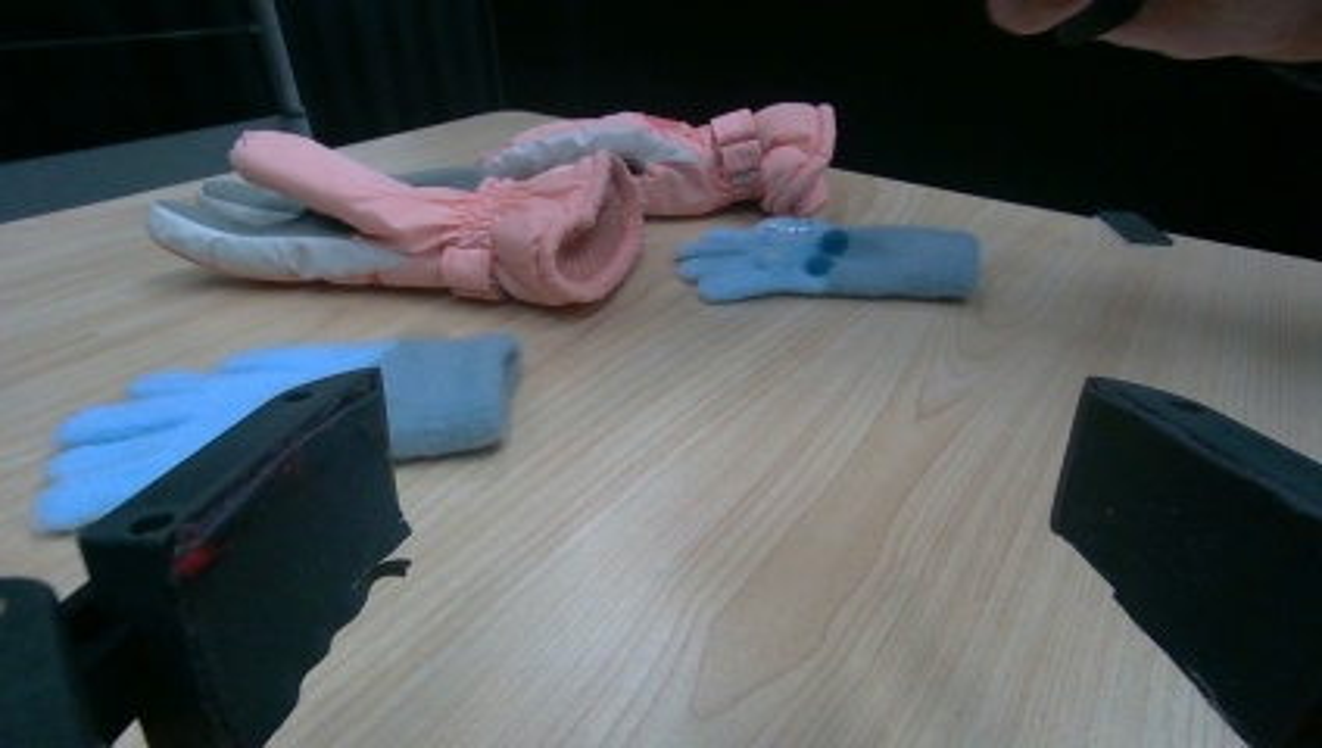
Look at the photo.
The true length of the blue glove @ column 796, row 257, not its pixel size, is 13.1 centimeters.
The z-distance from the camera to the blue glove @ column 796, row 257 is 30.1 centimeters.
